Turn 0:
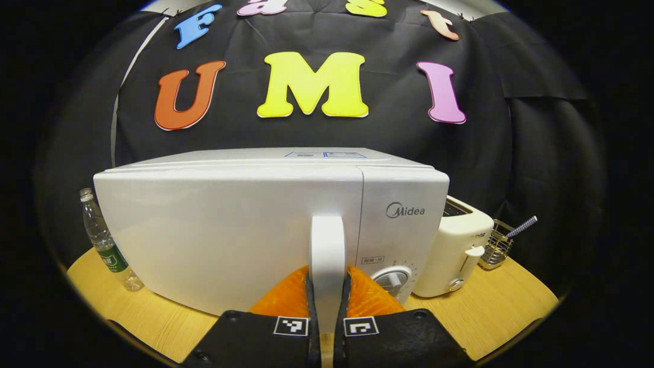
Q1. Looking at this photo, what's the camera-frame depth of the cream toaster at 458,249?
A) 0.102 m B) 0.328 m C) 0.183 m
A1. C

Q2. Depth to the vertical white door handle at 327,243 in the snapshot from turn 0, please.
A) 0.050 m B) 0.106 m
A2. B

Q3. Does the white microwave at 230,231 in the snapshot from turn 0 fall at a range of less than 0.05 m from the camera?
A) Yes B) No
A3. B

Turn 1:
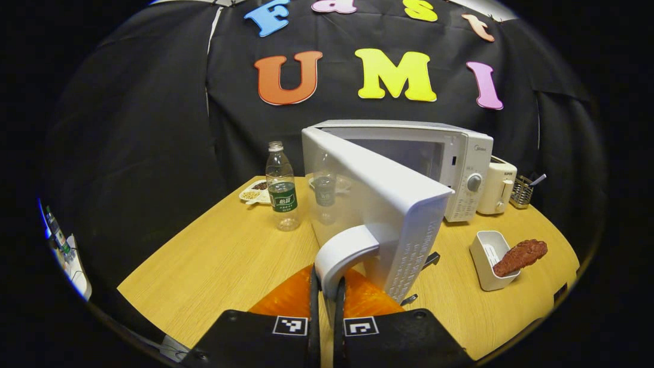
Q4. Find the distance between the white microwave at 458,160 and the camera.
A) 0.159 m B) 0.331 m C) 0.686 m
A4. B

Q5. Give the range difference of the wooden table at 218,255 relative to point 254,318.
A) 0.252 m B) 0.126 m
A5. A

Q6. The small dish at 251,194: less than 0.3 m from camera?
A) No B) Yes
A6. A

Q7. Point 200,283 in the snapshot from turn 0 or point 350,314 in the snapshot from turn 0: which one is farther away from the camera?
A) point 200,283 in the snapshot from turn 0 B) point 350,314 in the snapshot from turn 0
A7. A

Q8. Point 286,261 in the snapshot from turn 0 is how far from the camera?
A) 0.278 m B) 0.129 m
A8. B

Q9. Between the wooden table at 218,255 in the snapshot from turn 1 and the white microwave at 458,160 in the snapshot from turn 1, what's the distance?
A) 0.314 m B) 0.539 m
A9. B

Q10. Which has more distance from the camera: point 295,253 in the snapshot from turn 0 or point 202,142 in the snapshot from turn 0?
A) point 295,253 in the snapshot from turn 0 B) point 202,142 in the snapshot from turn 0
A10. B

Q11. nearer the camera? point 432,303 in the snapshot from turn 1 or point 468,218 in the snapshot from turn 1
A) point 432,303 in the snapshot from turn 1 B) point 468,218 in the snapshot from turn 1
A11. A

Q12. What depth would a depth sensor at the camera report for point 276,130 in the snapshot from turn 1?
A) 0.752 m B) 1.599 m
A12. A

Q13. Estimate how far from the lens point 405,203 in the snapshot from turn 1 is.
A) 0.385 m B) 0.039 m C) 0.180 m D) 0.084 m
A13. D

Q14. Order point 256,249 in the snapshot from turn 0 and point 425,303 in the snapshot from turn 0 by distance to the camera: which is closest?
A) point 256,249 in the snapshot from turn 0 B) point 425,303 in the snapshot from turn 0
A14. A

